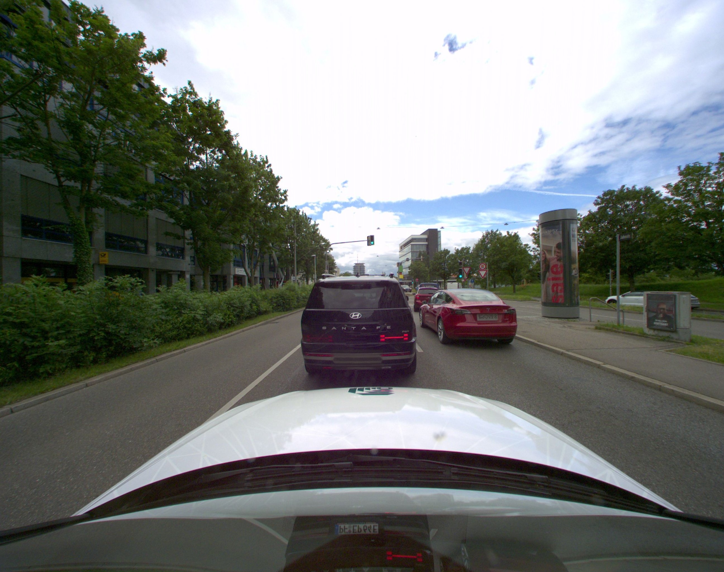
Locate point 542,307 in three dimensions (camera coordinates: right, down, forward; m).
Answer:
(8.25, 1.05, 12.72)

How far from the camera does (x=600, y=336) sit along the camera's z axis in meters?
7.28

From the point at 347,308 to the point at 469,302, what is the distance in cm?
365

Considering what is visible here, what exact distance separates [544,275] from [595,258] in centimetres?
2603

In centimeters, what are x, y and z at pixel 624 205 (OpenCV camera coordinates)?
(2921, -884, 3076)

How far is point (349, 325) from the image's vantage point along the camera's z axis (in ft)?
12.6

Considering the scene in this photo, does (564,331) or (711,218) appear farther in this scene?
(711,218)

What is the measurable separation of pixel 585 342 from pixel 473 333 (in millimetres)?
2920

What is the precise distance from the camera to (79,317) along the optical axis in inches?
201

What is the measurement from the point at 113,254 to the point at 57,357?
1566cm

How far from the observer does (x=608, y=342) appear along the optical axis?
6523 mm

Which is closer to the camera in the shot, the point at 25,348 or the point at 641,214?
the point at 25,348

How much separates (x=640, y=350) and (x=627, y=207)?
35.7m

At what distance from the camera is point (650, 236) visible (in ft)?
82.4

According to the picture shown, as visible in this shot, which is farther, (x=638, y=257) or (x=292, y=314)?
(x=638, y=257)

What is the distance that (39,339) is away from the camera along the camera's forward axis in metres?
4.56

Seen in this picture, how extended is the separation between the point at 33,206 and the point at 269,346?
14.9 metres

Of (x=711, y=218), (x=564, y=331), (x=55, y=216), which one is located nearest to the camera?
(x=564, y=331)

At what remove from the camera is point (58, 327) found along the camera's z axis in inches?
191

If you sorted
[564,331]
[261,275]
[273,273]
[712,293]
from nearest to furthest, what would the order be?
[564,331], [712,293], [261,275], [273,273]

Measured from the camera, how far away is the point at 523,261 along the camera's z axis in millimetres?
41242

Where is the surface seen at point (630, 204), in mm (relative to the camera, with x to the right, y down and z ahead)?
(29600, -8851, 30403)

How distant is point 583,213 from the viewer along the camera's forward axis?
31650 millimetres
